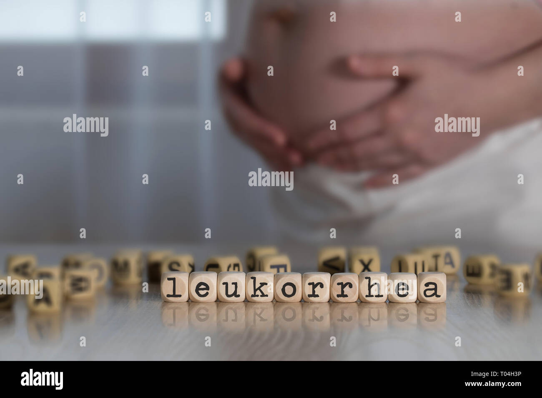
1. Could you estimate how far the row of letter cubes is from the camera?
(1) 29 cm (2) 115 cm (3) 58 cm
(1) 29 cm
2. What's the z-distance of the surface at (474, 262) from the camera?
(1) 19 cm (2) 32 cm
(2) 32 cm
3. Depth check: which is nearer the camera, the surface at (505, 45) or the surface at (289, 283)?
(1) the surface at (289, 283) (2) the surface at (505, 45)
(1) the surface at (289, 283)
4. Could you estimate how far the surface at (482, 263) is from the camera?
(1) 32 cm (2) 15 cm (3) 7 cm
(1) 32 cm
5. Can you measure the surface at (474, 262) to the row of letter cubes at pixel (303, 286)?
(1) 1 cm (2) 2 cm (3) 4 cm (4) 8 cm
(4) 8 cm
